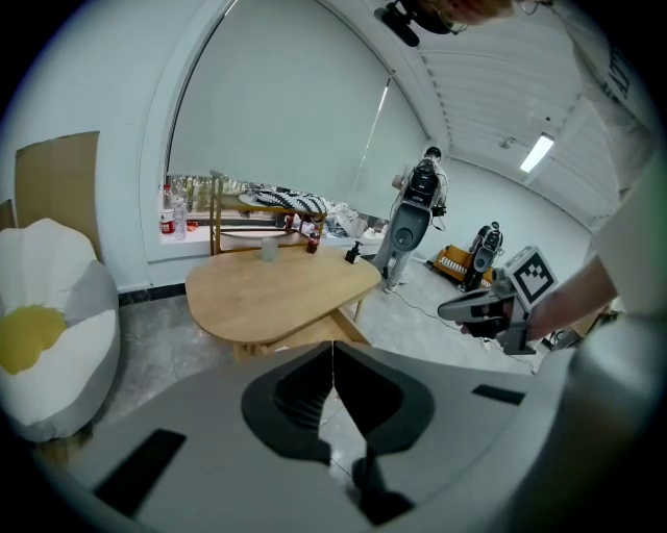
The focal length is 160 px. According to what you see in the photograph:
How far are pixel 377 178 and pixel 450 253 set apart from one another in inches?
101.65

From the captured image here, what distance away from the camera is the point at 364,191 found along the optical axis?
1.909 meters

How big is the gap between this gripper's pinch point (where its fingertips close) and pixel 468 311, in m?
0.226

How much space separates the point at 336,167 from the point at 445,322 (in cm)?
205.2

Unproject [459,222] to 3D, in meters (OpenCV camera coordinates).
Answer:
(2.949, -1.038, 3.033)

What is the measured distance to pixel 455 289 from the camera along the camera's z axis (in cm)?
259.4

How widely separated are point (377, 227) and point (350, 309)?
73.42 inches

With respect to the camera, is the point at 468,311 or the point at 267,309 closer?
the point at 468,311

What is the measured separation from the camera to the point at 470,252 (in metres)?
2.910

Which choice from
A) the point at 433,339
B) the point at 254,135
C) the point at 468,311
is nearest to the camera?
the point at 468,311

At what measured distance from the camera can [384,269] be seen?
173.4 centimetres

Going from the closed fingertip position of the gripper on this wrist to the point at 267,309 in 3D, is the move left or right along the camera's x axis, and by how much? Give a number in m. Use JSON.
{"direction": "left", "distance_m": 0.209}

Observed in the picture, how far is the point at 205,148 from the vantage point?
2.221 ft

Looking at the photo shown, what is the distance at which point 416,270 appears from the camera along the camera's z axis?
2881 millimetres

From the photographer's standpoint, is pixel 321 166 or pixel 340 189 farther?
pixel 340 189

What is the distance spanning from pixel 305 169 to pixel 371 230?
1506 millimetres

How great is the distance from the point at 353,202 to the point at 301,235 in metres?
1.013

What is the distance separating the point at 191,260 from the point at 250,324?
81.1 cm

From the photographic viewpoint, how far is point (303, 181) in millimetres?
1296

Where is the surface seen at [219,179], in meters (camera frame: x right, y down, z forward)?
(-0.469, -0.361, 0.521)

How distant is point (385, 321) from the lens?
4.183 ft

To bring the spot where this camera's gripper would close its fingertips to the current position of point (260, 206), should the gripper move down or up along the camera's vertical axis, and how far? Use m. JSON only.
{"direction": "up", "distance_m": 0.342}

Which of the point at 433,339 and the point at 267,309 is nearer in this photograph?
the point at 267,309

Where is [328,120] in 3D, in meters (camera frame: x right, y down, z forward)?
(-0.034, -1.296, 1.094)

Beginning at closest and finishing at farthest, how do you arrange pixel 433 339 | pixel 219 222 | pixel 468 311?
pixel 468 311 → pixel 219 222 → pixel 433 339

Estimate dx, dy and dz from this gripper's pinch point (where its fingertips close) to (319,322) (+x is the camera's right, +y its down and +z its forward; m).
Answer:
(-0.061, 0.172, 0.504)

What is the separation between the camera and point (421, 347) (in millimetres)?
1090
